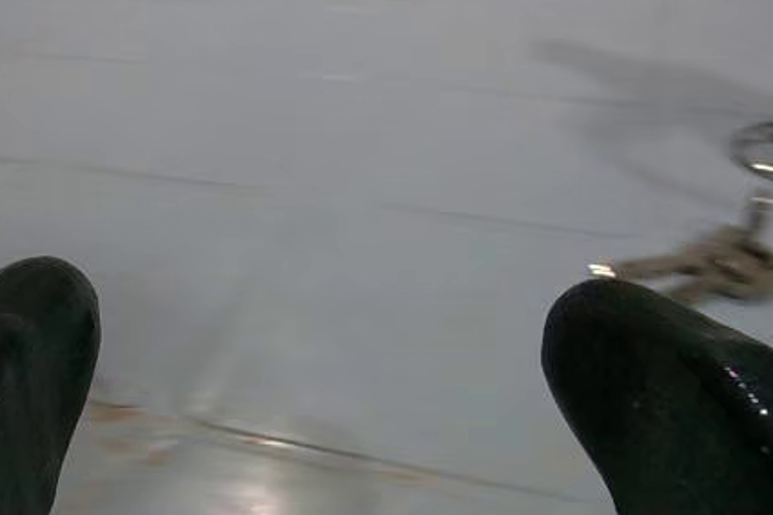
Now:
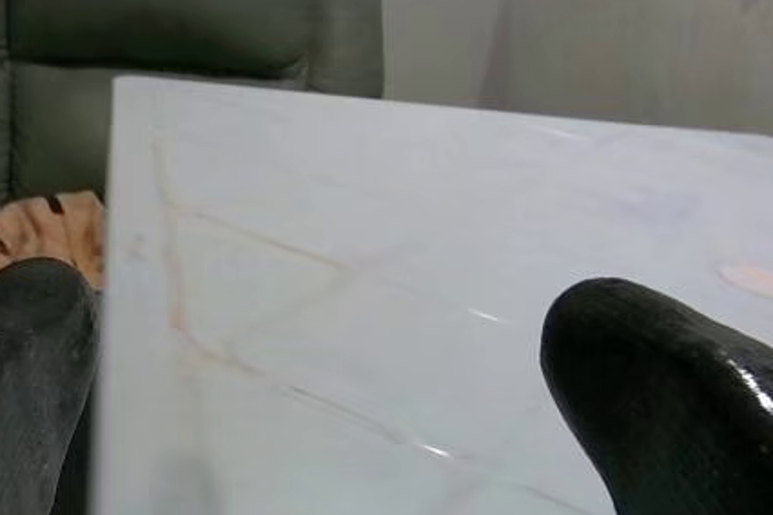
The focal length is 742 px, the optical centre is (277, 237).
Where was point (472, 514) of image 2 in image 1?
[54, 199]
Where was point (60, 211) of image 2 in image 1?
out of view
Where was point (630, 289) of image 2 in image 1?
on the gripper
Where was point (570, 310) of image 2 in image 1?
on the gripper
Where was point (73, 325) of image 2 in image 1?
on the gripper
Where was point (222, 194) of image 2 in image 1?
out of view
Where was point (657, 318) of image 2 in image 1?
on the gripper
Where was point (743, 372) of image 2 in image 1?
on the gripper
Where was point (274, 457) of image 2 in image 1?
out of view
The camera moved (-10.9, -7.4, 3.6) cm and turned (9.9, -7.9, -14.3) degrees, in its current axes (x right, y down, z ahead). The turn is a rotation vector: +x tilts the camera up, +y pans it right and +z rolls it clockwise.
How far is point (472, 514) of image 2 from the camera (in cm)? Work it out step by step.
Same point in image 1: (54, 199)
Lens distortion: small
Without the rotation = (54, 199) rotated by (-9.9, 7.9, 14.3) degrees = (161, 286)
Shift in x = 161 - 472 = -311 px
Pixels from centre = 161 - 277 = -116 px
Depth = (focal length * move right - pixels from centre * move ahead) / shift = (742 * (-10.9) - (-116) * 3.6) / (-311) = (-8087.8 - (-417.6)) / (-311) = -7670.2 / (-311) = 24.7 cm
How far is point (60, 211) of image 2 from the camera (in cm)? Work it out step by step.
Same point in image 1: out of view, so can't triangulate
Depth by eye ≈ 102.1 cm
